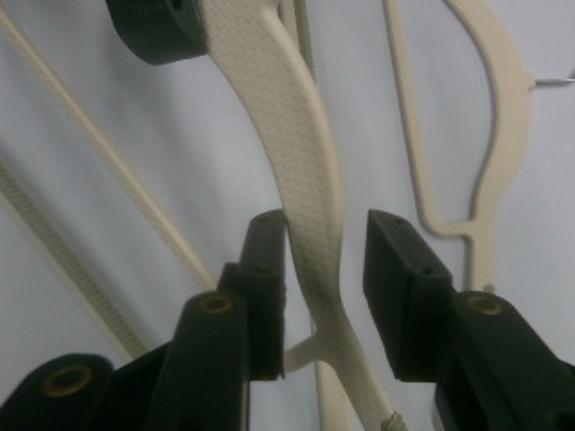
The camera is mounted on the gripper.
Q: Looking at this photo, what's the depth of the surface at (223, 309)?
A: around 2.5 inches
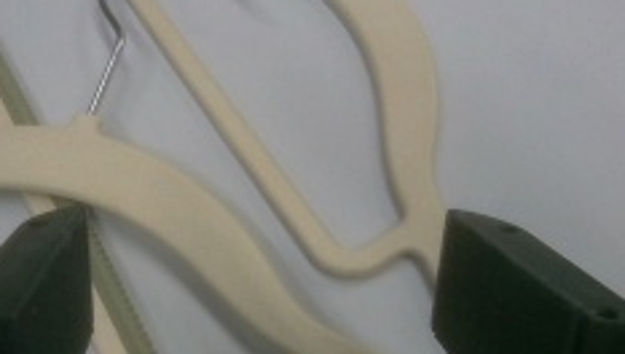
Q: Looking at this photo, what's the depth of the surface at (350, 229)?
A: around 6.0 inches
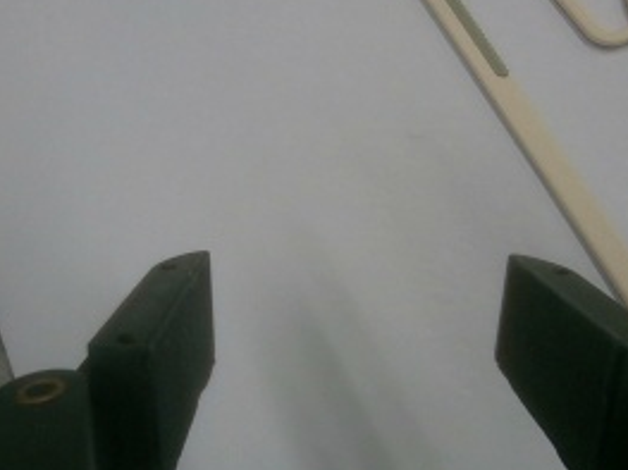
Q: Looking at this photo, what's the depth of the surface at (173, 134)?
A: around 7.4 inches
